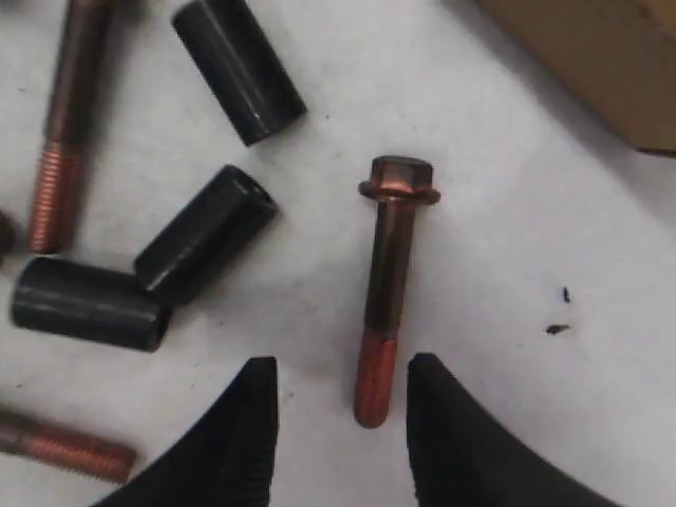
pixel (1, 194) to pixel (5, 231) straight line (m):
0.012
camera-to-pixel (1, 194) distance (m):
0.170
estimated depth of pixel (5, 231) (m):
0.170
